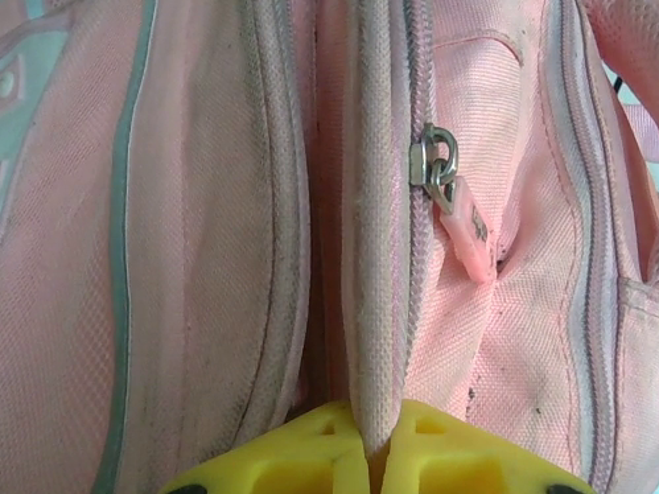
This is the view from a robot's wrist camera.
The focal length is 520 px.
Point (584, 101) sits 13.6 centimeters from the camera.
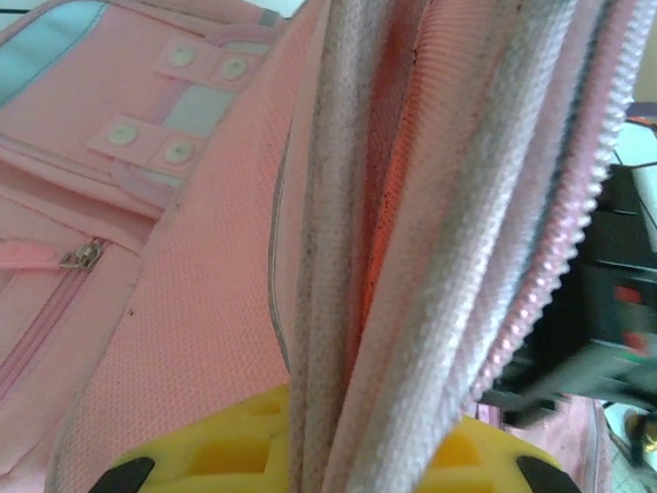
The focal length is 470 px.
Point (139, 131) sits 29.0 centimeters from the camera.
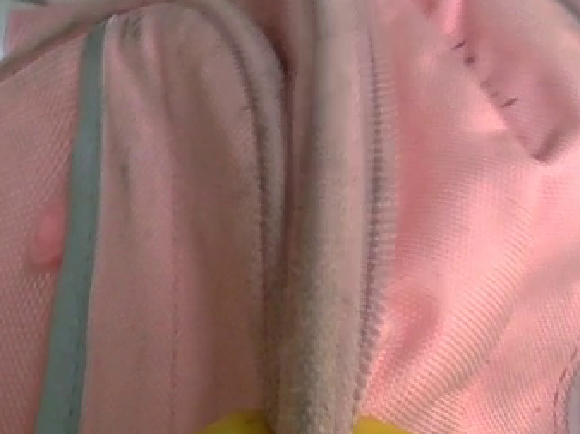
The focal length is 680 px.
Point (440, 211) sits 10.7 centimeters from the camera.
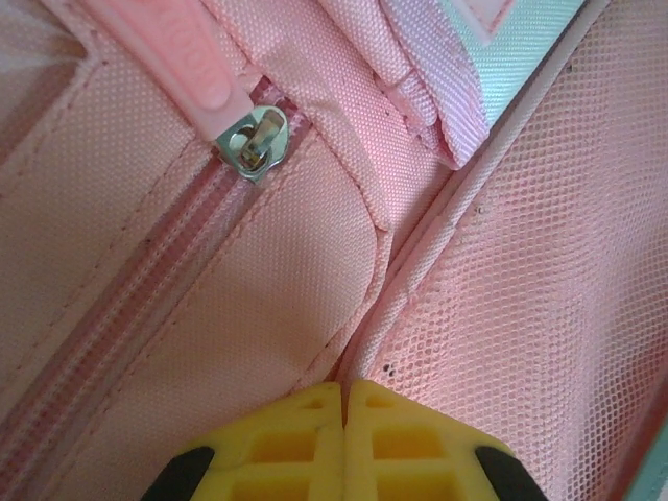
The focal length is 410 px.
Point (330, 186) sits 7.8 centimeters from the camera.
